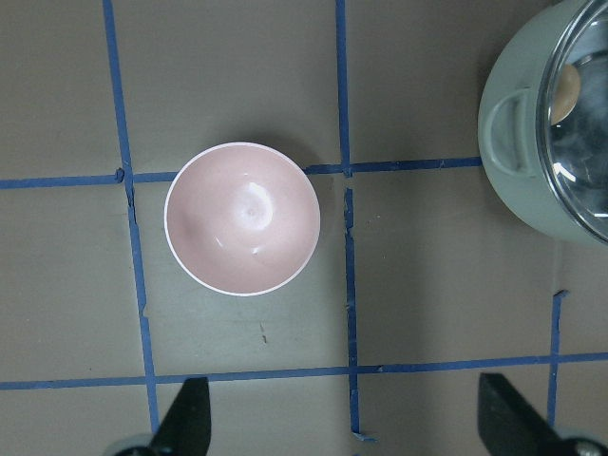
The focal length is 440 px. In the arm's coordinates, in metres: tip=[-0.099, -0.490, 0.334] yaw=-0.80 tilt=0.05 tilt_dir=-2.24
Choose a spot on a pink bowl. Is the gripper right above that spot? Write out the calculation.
Pink bowl: at (243, 216)
Where the gripper would land: (317, 244)
Gap right in the picture ≈ -0.079 m
Gap up in the picture ≈ 0.022 m
Picture right, in the arm's axes = (cos(yaw), sin(yaw)) = (cos(-0.80), sin(-0.80)) = (0.697, -0.717)
Picture up, in the arm's axes = (-sin(yaw), cos(yaw)) = (0.717, 0.697)
Move = gap right × picture right + gap up × picture up = -0.079 × (0.697, -0.717) + 0.022 × (0.717, 0.697) = (-0.039, 0.072) m
New position = tip + move = (-0.099, -0.490) + (-0.039, 0.072) = (-0.138, -0.418) m
Distance to move = √((-0.039)² + 0.072²) = 0.082 m
Lined up (within 0.02 m)? 0.082 ≥ 0.02, so no
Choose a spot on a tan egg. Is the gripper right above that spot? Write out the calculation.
Tan egg: at (568, 85)
Where the gripper would land: (317, 244)
Gap right in the picture ≈ 0.227 m
Gap up in the picture ≈ 0.146 m
Picture right, in the arm's axes = (cos(yaw), sin(yaw)) = (cos(-0.80), sin(-0.80)) = (0.697, -0.717)
Picture up, in the arm's axes = (-sin(yaw), cos(yaw)) = (0.717, 0.697)
Move = gap right × picture right + gap up × picture up = 0.227 × (0.697, -0.717) + 0.146 × (0.717, 0.697) = (0.263, -0.061) m
New position = tip + move = (-0.099, -0.490) + (0.263, -0.061) = (0.164, -0.551) m
Distance to move = √(0.263² + (-0.061)²) = 0.270 m
Lined up (within 0.02 m)? 0.270 ≥ 0.02, so no
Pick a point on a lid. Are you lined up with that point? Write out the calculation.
Lid: at (575, 142)
Where the gripper would land: (317, 244)
Gap right in the picture ≈ 0.260 m
Gap up in the picture ≈ 0.096 m
Picture right, in the arm's axes = (cos(yaw), sin(yaw)) = (cos(-0.80), sin(-0.80)) = (0.697, -0.717)
Picture up, in the arm's axes = (-sin(yaw), cos(yaw)) = (0.717, 0.697)
Move = gap right × picture right + gap up × picture up = 0.260 × (0.697, -0.717) + 0.096 × (0.717, 0.697) = (0.250, -0.120) m
New position = tip + move = (-0.099, -0.490) + (0.250, -0.120) = (0.151, -0.610) m
Distance to move = √(0.250² + (-0.120)²) = 0.277 m
Lined up (within 0.02 m)? 0.277 ≥ 0.02, so no
